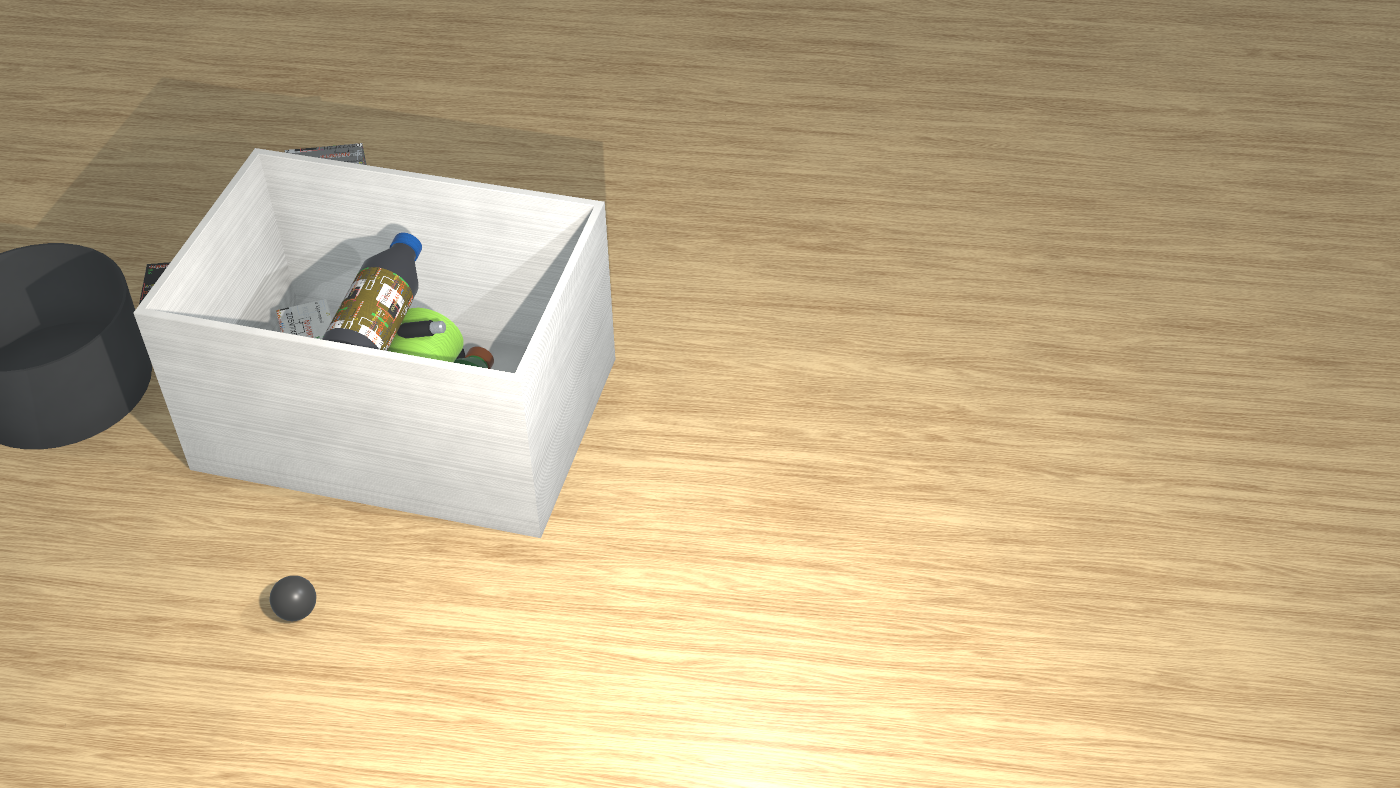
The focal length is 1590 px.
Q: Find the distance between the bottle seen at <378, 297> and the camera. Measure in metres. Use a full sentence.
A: The bottle seen at <378, 297> appears at a camera distance of 1.53 m.
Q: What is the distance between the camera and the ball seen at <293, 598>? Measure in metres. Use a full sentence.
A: The distance from the camera to the ball seen at <293, 598> comes out to 1.48 m.
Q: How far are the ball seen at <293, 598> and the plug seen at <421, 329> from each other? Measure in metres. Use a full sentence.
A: The straight-line distance between the ball seen at <293, 598> and the plug seen at <421, 329> is 0.29 m.
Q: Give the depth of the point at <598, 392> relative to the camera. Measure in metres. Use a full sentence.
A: Relative to the camera, the point at <598, 392> sits at a depth of 1.70 m.
